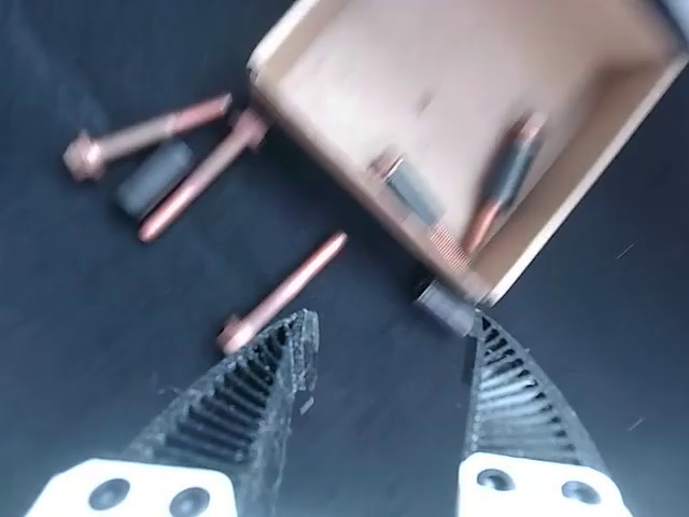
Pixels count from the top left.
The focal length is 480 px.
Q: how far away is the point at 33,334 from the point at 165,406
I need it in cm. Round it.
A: around 7 centimeters
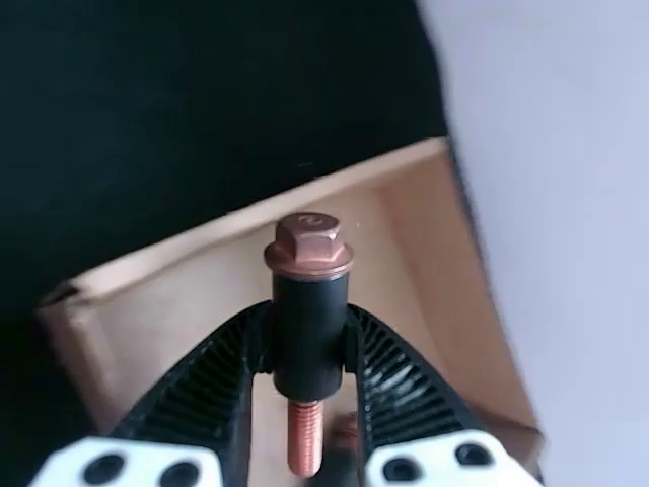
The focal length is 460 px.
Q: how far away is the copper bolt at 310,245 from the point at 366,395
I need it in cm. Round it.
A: around 4 centimeters
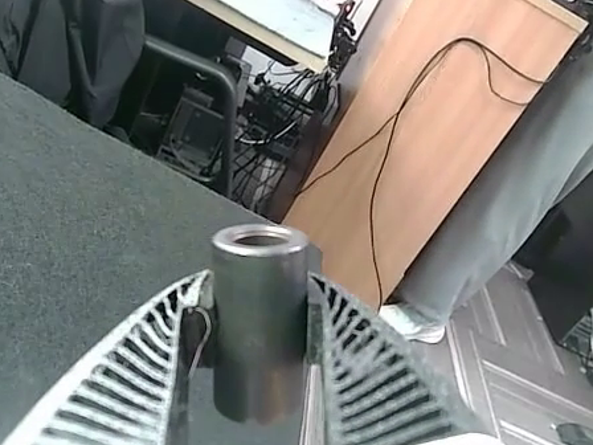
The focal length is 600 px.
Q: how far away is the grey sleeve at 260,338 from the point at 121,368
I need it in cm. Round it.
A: around 3 centimeters
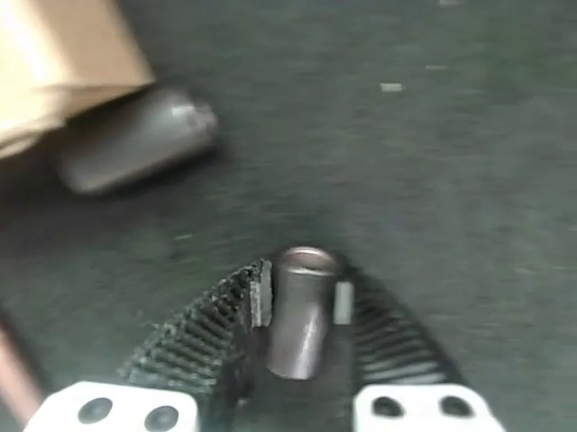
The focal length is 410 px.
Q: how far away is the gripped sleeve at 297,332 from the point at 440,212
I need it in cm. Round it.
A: around 6 centimeters
